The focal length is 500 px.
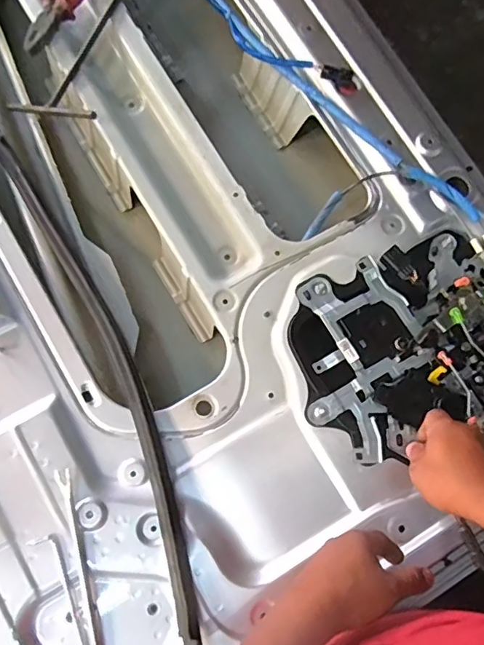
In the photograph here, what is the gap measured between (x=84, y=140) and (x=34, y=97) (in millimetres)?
108

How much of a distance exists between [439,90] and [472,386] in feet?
5.338

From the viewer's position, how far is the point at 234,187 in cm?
69.2

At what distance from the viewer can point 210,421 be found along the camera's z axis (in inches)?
23.64

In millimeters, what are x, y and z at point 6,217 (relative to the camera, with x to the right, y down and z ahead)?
(-320, -136, 726)

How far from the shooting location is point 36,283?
26.58 inches

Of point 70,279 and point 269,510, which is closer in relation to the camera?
point 269,510

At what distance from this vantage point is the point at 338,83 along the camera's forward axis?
710 millimetres

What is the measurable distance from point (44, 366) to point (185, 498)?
0.244 meters

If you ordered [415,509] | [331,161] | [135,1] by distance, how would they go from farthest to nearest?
1. [135,1]
2. [331,161]
3. [415,509]

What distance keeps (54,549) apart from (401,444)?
1.369 feet

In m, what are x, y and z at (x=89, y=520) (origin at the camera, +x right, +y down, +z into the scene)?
(-0.175, 0.230, 0.554)

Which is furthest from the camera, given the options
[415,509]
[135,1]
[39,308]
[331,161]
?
[135,1]

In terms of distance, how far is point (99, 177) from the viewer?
0.775 metres

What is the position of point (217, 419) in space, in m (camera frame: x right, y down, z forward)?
(-0.029, 0.123, 0.601)

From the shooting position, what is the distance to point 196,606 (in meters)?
0.513

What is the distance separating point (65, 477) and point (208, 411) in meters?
0.179

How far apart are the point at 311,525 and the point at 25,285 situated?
0.470 meters

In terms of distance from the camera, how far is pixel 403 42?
1864mm

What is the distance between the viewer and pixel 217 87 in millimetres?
825

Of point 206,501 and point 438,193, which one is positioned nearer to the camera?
point 206,501

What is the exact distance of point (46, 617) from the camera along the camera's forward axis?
0.519 metres

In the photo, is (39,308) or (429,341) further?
(39,308)
